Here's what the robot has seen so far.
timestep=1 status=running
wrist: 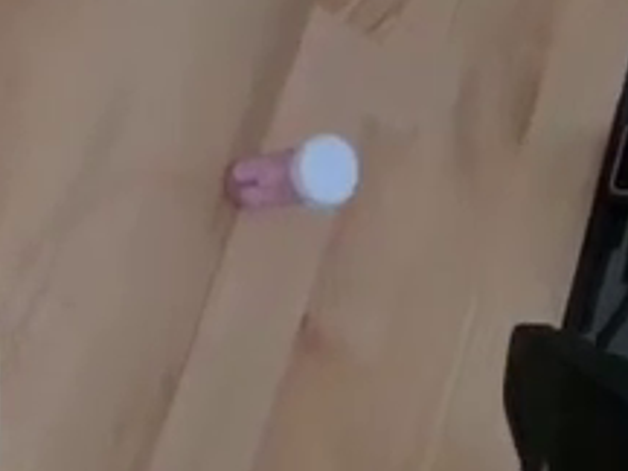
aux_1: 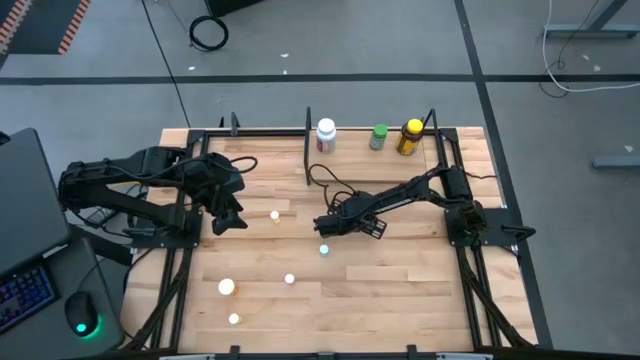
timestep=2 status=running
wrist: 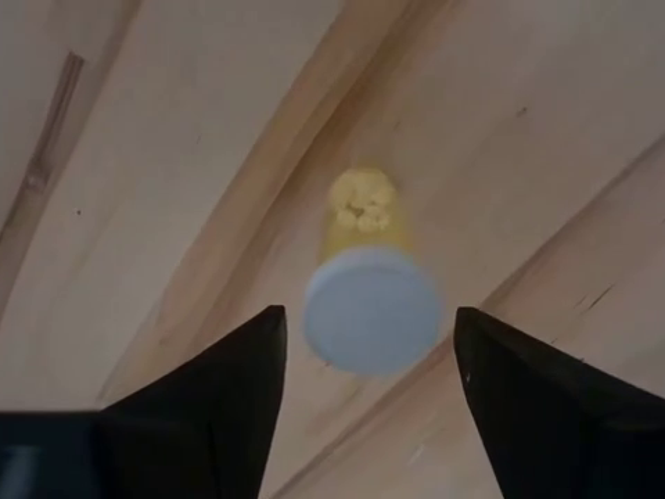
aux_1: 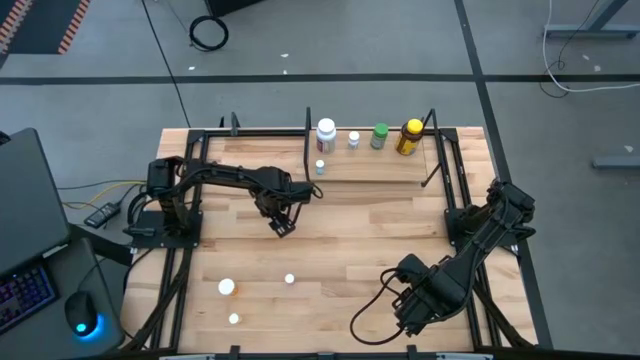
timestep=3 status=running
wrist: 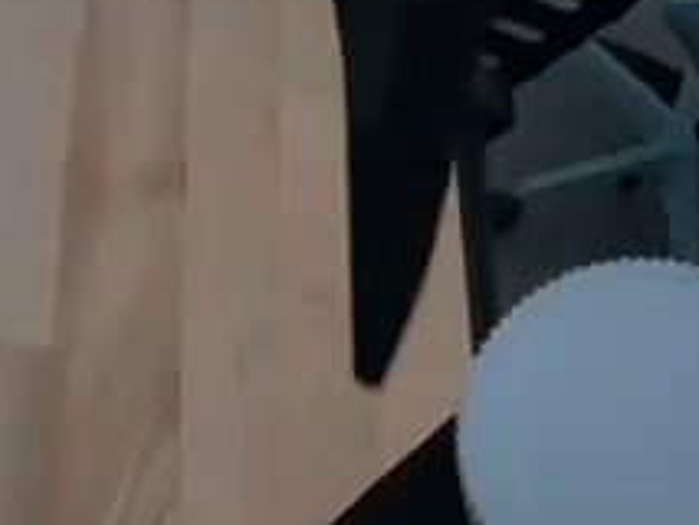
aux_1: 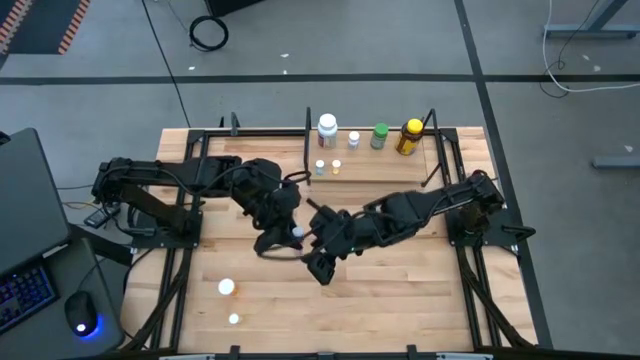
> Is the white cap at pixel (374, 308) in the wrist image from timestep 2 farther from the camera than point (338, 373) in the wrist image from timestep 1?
no
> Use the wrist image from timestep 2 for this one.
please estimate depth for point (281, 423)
18.4 cm
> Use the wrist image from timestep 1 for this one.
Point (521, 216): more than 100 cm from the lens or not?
no
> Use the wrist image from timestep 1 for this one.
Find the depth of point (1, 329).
34.3 cm
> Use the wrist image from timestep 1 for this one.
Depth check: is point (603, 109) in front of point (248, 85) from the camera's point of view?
no
